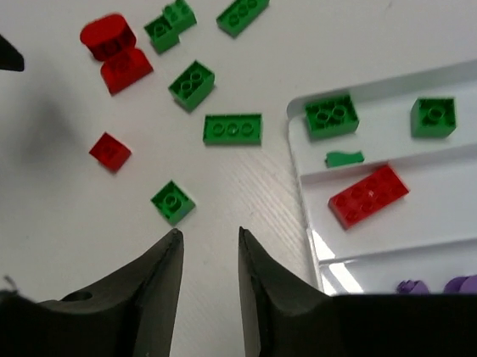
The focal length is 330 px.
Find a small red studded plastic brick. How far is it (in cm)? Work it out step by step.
Pixel: (379, 190)
Endpoints: (335, 215), (399, 178)
Size in pixels = √((399 - 335)² + (215 - 178)²) = 74 px
Real size ≈ 6.6 cm
Depth = focal length · real size / size in pixels = 330 · 6.6 / 74 = 29.4 cm
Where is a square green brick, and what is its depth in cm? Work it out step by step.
Pixel: (171, 203)
Endpoints: (159, 191), (184, 215)
Size in pixels = √((184 - 159)² + (215 - 191)²) = 35 px
Real size ≈ 3.7 cm
Depth = focal length · real size / size in pixels = 330 · 3.7 / 35 = 34.9 cm
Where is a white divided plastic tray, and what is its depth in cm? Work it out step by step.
Pixel: (434, 237)
Endpoints: (388, 80), (428, 285)
Size in pixels = √((428 - 388)² + (285 - 80)²) = 209 px
Real size ≈ 19.8 cm
Depth = focal length · real size / size in pixels = 330 · 19.8 / 209 = 31.3 cm
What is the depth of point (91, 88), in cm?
43.2
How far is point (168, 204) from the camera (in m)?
0.347
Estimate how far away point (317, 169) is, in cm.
34.0
